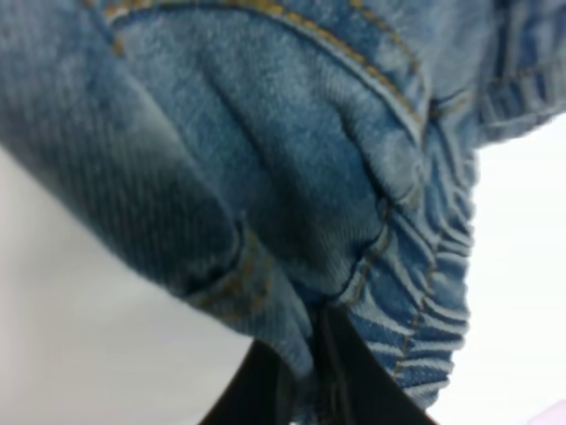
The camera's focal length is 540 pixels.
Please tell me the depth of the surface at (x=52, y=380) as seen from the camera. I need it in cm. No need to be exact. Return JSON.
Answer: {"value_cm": 18}
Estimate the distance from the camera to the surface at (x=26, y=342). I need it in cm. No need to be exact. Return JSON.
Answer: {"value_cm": 17}
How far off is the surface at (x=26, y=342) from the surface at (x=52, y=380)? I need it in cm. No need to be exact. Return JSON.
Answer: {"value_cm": 2}
